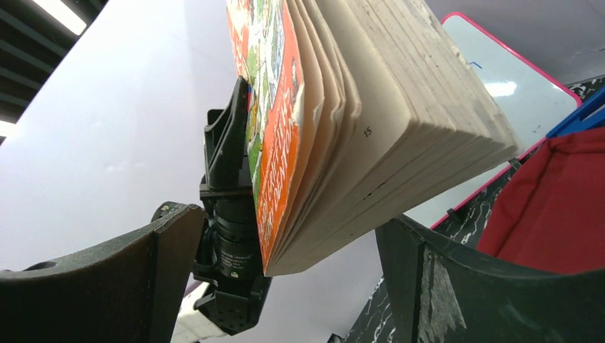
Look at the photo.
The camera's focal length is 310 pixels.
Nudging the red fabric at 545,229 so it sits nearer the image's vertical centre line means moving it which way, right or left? Left.
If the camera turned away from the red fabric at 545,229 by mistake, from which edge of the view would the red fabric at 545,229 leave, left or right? Right.
